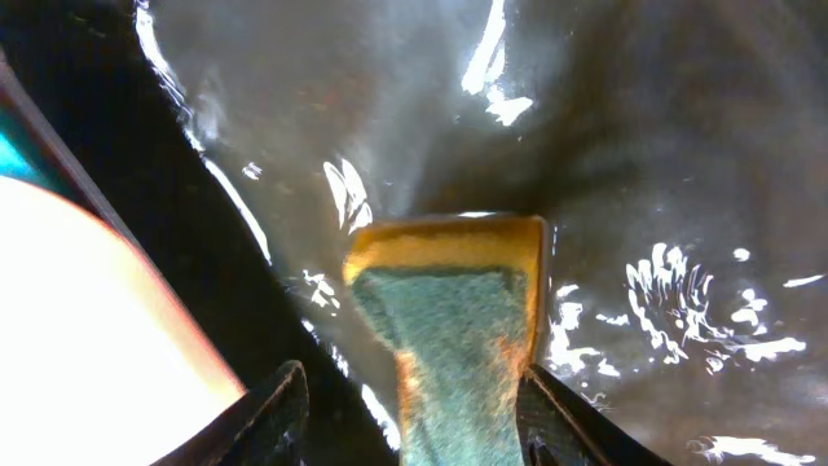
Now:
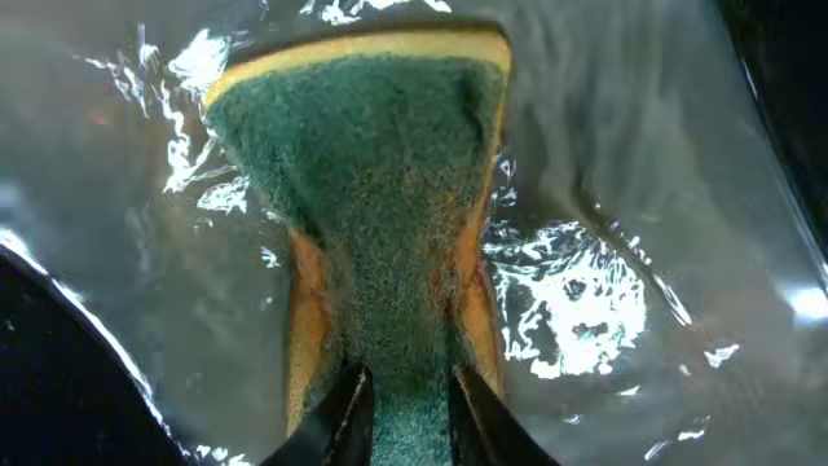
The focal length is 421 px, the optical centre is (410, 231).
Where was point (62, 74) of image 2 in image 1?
[315, 65]
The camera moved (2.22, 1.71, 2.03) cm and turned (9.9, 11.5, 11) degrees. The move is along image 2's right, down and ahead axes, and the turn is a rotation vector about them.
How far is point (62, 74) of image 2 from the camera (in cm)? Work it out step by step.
In image 1: (315, 65)
Lens distortion: small
Corrected for the turn = (315, 65) rotated by (-9.9, -11.5, -11) degrees = (204, 165)
Shift in x = 204 - 62 = 142 px
Pixels from centre = 204 - 410 = -206 px
Depth = (focal length * move right - pixels from centre * move ahead) / shift = (421 * 2.22 - (-206) * 2.03) / 142 = (934.62 - (-418.18)) / 142 = 1352.8 / 142 = 9.5 cm
